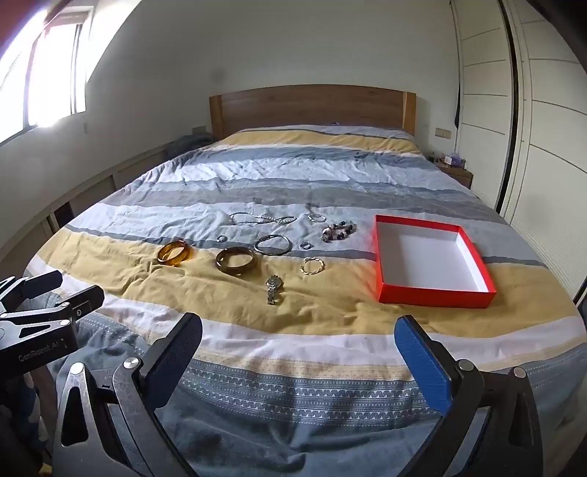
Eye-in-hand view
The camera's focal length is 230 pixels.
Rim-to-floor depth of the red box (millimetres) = 36 millimetres
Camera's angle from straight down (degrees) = 58 degrees
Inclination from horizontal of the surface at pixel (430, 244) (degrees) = 4 degrees
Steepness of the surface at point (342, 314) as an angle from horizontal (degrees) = 0 degrees
